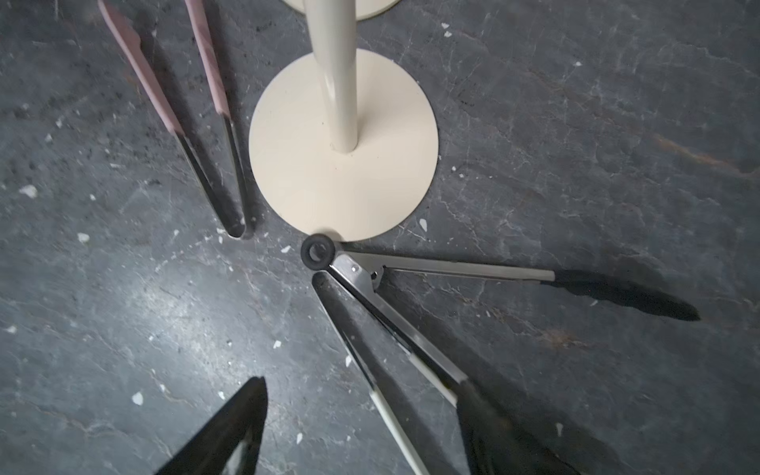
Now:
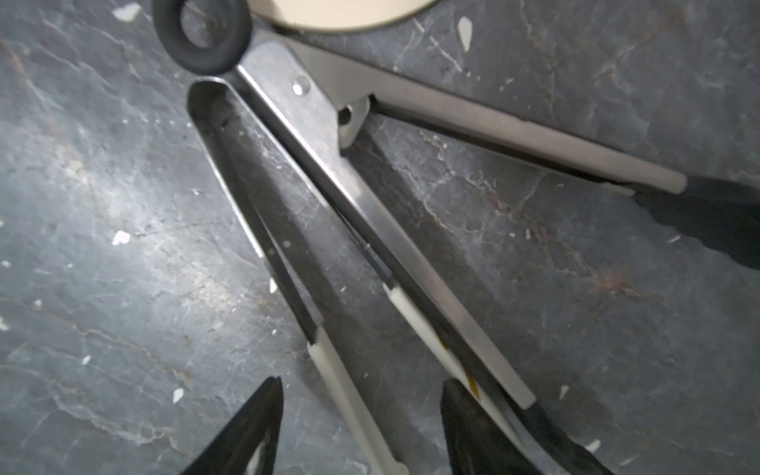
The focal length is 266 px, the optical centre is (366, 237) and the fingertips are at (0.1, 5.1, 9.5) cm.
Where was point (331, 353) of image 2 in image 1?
[382, 399]
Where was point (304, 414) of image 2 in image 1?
[372, 452]
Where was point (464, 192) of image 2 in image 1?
[442, 296]
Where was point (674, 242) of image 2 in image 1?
[595, 305]
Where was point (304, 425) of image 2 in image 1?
[372, 461]
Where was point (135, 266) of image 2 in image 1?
[282, 358]
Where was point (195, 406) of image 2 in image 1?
[308, 446]
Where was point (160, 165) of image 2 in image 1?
[295, 307]
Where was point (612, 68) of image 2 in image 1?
[505, 221]
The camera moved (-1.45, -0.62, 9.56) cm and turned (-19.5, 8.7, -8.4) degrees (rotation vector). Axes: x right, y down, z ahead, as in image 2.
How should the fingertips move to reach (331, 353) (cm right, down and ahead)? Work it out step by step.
In image 1: (382, 399)
Lens distortion: small, but non-square pixels can throw off triangulation
Depth by eye ≈ 10.6 cm
Right of the camera ≈ -1.4 cm
Down from the camera ≈ 4.3 cm
Offset = (right, down, depth) - fingertips = (-1.4, 4.3, 10.6) - (0.1, 5.1, 9.5) = (-1.5, -0.8, 1.1) cm
Between the fingers? maybe
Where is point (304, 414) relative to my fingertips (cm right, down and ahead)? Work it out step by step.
In image 1: (372, 452)
Lens distortion: small
Corrected for the turn = (372, 452) rotated by (19.5, -8.7, 8.4) degrees = (313, 329)
Disparity in y = 329 - 414 = -85 px
Pixels from centre = 329 - 237 = 92 px
Depth = (focal length · move down - pixels from centre · move ahead) / disparity = (266 · (-0.62) - 92 · 9.56) / (-85) = (-164.92 - 879.52) / (-85) = -1044.44 / (-85) = 12.3 cm
Right of the camera ≈ -2.8 cm
Down from the camera ≈ 7.7 cm
Offset = (right, down, depth) - fingertips = (-2.8, 7.7, 12.3) - (0.1, 5.1, 9.5) = (-2.9, 2.6, 2.8) cm
Between the fingers? no
